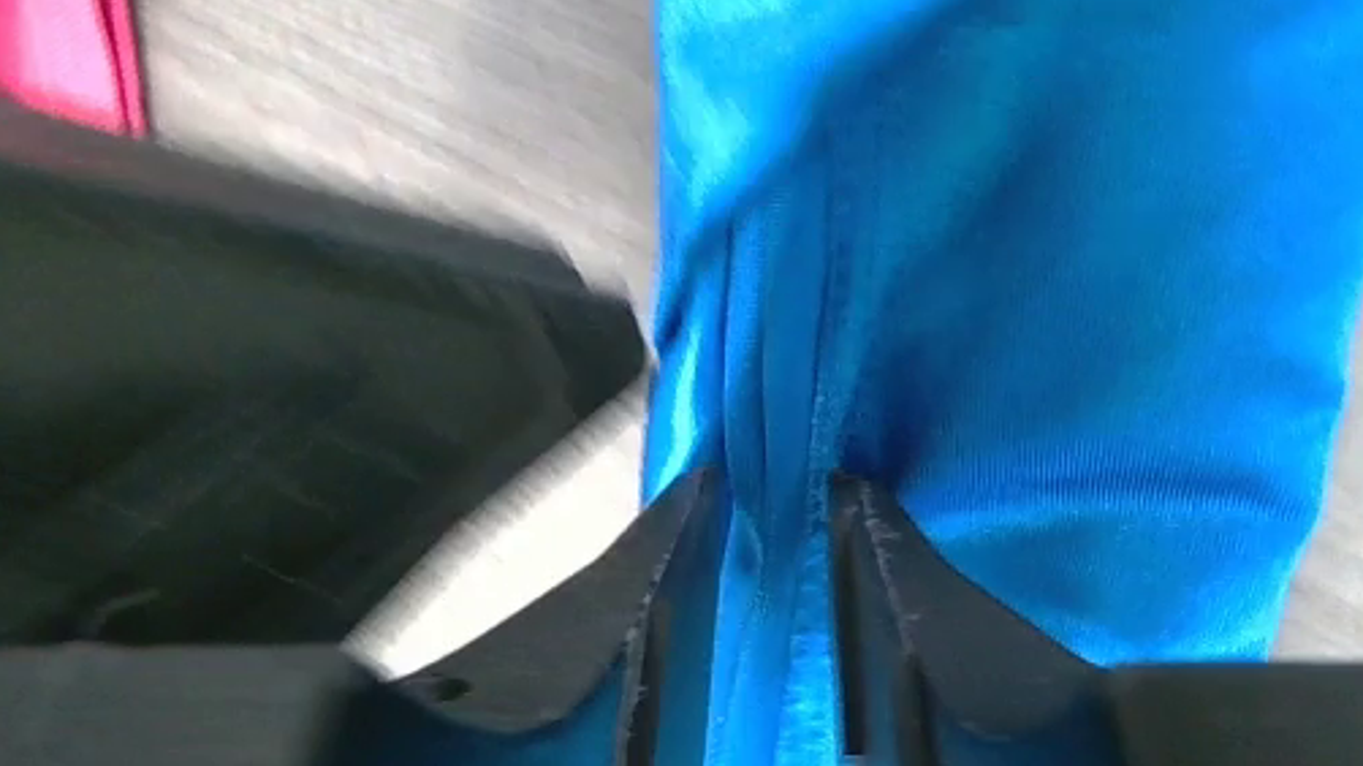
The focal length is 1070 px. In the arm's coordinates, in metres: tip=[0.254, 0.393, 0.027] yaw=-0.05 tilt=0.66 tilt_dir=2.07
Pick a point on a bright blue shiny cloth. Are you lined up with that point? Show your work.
Bright blue shiny cloth: at (1119, 218)
Going straight down, the gripper lands at: (774, 507)
Error right in the image ≈ 0.043 m
Error up in the image ≈ 0.044 m
Image right, in the arm's axes = (cos(yaw), sin(yaw)) = (cos(-0.05), sin(-0.05)) = (0.999, -0.050)
Image up, in the arm's axes = (-sin(yaw), cos(yaw)) = (0.050, 0.999)
Move = error right × image right + error up × image up = 0.043 × (0.999, -0.050) + 0.044 × (0.050, 0.999) = (0.045, 0.042) m
Goal = tip + move = (0.254, 0.393) + (0.045, 0.042) = (0.299, 0.435) m
Length of the move = √(0.045² + 0.042²) = 0.062 m
Lined up (within 0.02 m)? 0.062 ≥ 0.02, so no
